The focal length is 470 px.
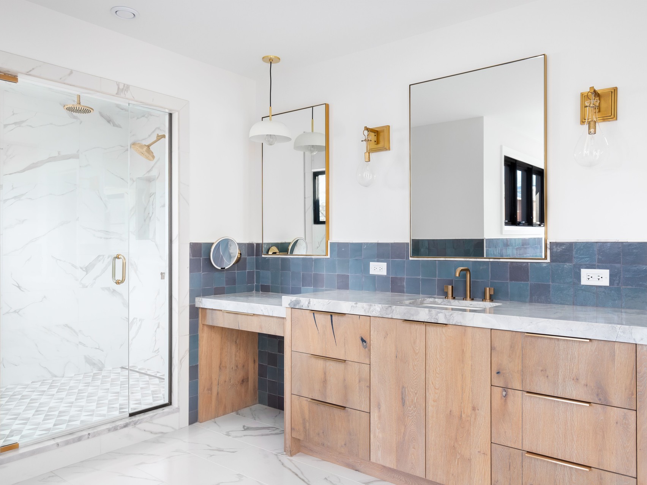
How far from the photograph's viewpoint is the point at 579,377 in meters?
1.82

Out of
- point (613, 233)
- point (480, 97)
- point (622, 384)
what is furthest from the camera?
point (480, 97)

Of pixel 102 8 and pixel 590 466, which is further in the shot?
pixel 102 8

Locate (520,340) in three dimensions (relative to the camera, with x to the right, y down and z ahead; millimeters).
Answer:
(814, 406, 1955)

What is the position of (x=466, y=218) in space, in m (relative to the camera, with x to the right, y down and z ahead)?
(0.81, -0.13, 2.68)

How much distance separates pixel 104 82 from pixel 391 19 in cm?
170

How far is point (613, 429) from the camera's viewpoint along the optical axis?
68.8 inches

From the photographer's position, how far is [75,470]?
2552 mm

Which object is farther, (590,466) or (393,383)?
(393,383)

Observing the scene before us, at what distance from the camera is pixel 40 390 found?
2697 mm

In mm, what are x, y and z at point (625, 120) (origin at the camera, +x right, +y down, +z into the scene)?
(1414, -572, 2205)

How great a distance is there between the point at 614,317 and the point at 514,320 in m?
0.39

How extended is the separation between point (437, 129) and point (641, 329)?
5.04ft

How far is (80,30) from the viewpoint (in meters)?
2.67

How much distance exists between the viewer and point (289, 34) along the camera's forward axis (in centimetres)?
289

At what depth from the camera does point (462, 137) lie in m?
2.69

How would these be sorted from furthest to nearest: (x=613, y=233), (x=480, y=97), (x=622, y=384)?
(x=480, y=97), (x=613, y=233), (x=622, y=384)

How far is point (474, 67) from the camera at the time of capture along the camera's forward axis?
268 cm

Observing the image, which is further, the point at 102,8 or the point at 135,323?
the point at 135,323

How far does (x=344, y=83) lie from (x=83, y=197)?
1802 mm

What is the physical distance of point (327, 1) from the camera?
249cm

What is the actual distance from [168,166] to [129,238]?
0.55m

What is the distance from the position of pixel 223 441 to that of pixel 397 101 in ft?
7.79
